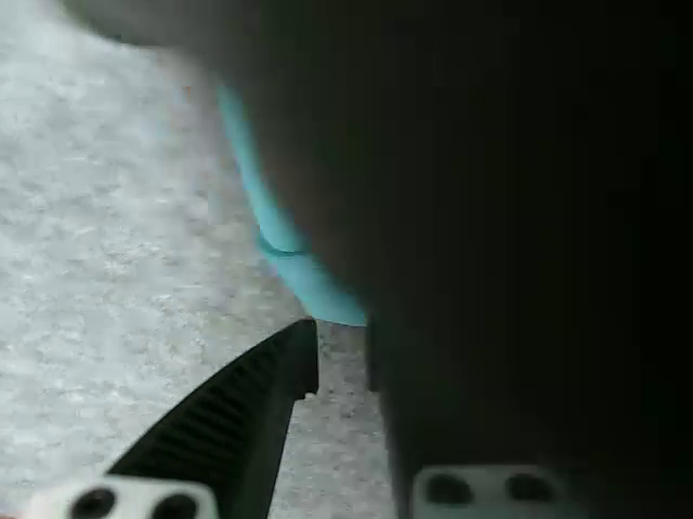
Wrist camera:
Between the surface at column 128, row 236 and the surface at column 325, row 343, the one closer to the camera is the surface at column 128, row 236.
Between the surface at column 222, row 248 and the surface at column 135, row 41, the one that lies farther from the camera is the surface at column 222, row 248.
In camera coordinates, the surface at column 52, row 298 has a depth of 155 mm.
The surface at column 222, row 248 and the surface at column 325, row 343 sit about 51 mm from each other.
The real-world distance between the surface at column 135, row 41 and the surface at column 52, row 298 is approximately 85 mm.
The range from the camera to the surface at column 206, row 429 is 91 mm.
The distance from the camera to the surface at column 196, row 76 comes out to 121 mm.
